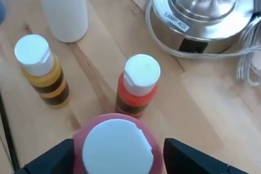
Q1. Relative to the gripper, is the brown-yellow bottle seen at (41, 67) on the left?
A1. Yes

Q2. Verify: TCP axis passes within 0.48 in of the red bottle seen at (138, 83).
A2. No

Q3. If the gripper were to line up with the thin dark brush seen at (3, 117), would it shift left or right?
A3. Left

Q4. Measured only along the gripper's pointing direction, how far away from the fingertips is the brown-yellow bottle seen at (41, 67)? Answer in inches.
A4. About 3.2 in

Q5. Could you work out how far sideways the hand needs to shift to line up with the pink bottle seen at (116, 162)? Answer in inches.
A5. Left: 0.2 in

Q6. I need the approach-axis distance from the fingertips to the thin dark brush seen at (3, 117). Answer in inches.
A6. About 5.6 in

